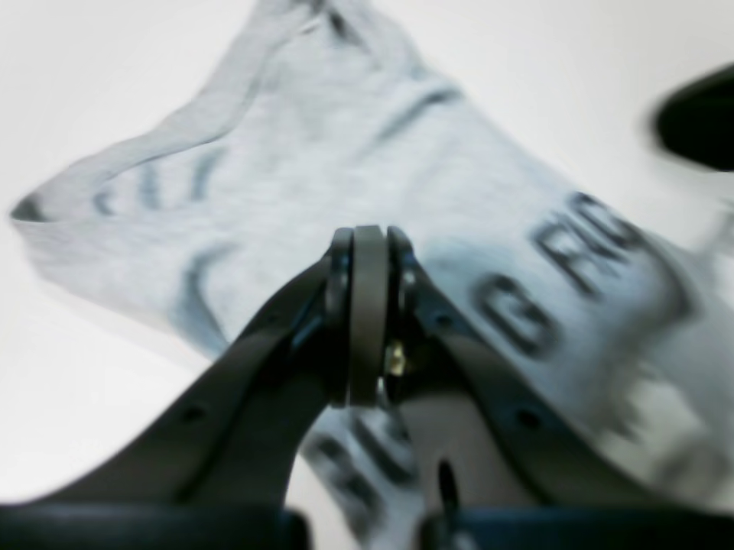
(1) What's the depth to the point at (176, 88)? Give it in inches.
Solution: about 8.7 inches
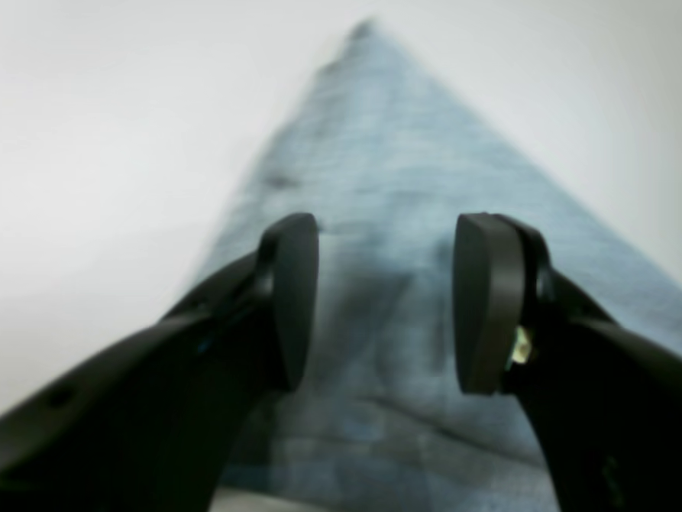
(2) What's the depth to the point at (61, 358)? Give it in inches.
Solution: about 6.1 inches
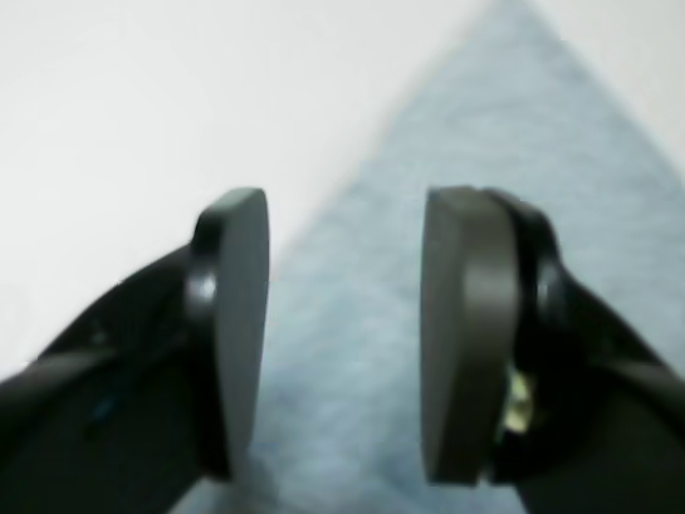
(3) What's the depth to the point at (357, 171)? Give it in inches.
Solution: about 9.7 inches
